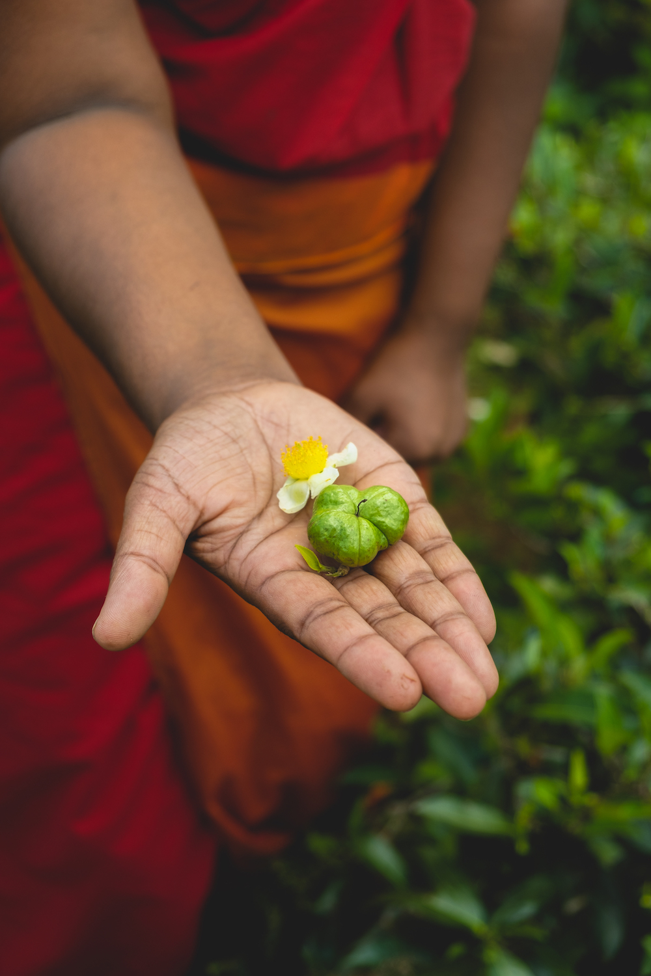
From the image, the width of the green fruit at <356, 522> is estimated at 2.7 cm.
